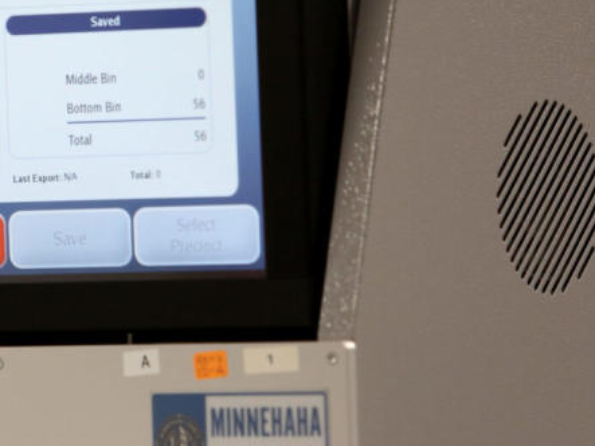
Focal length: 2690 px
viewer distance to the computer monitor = 133 cm
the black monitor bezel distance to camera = 130 cm
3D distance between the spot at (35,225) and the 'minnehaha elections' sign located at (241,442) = 15 cm
